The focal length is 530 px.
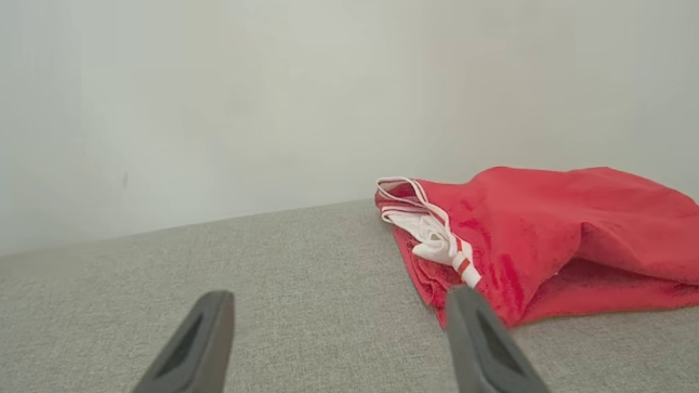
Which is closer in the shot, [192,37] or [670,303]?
[670,303]

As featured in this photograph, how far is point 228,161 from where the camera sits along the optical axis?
605mm

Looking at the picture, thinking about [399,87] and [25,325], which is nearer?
[25,325]

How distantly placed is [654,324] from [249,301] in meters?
0.231

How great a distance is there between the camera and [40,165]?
0.581 metres

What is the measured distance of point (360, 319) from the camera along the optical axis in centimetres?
29.2

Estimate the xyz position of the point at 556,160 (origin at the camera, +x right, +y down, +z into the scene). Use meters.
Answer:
(0.251, -0.043, 0.650)

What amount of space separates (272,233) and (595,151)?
43.8cm

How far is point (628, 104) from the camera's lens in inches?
25.17

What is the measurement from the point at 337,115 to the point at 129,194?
0.815 ft

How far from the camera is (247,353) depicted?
0.896 feet

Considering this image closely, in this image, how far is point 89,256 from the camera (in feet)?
1.350

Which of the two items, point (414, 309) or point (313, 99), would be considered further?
point (313, 99)

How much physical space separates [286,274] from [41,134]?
0.377 meters

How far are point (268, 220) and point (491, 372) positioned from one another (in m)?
0.377

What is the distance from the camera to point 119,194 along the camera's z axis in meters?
0.602

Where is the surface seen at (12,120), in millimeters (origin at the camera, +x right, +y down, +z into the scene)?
(-347, -77, 564)

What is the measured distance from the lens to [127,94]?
0.569 m

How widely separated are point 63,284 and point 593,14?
0.580 metres

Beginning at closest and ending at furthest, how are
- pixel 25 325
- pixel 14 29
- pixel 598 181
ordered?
pixel 25 325 < pixel 598 181 < pixel 14 29

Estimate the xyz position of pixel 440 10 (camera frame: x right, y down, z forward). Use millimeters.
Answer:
(95, -190, 582)

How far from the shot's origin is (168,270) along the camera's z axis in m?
0.371

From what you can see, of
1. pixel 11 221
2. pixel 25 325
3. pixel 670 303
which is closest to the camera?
pixel 670 303
